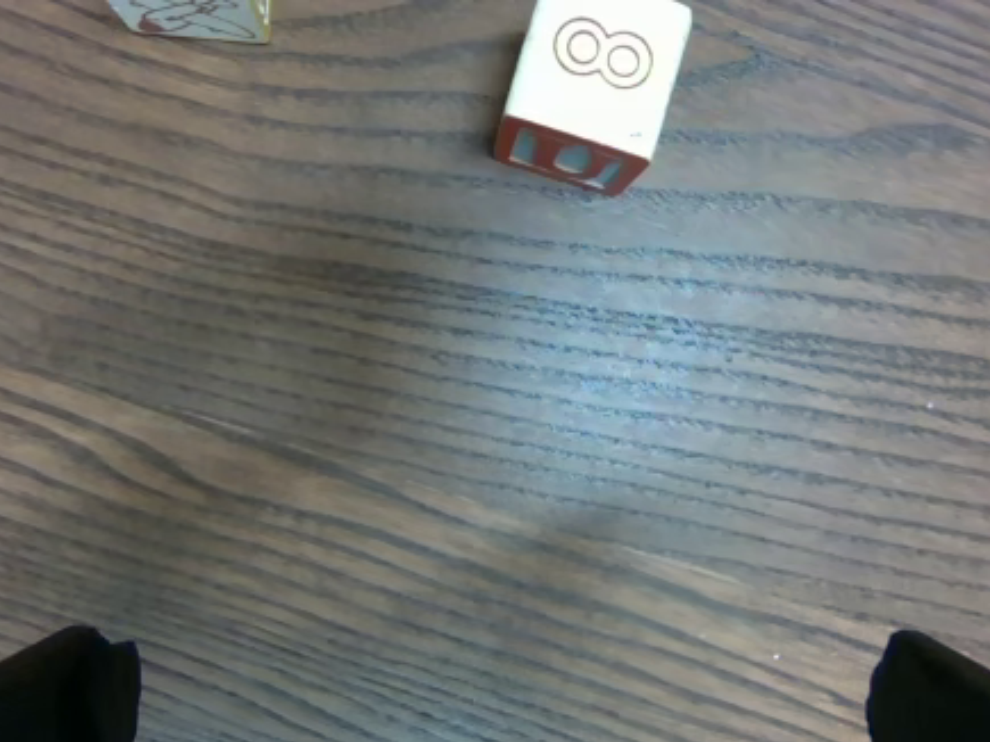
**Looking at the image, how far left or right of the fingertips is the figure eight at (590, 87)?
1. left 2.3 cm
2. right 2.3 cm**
2

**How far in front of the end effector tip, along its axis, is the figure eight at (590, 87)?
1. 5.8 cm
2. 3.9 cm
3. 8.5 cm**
3

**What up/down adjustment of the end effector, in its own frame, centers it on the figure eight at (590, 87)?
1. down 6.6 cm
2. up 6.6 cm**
2

